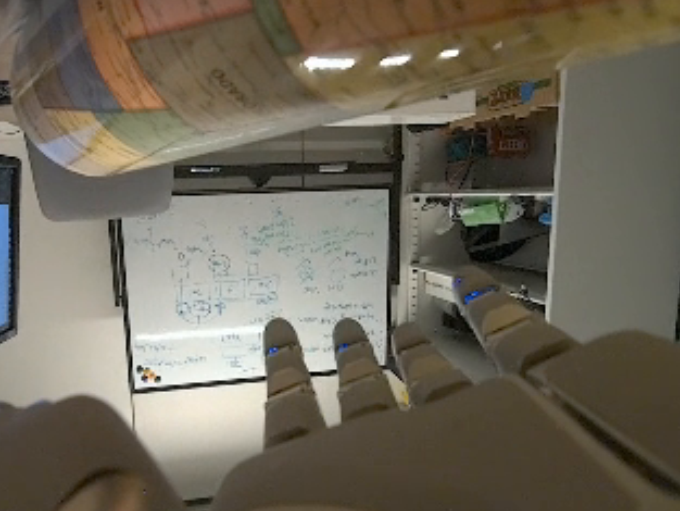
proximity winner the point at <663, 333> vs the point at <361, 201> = the point at <663, 333>
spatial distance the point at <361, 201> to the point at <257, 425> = 3.8 ft
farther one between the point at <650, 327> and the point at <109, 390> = the point at <109, 390>
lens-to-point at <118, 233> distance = 6.0 ft
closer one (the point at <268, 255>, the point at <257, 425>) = the point at <268, 255>
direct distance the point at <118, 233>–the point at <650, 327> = 6.0 ft
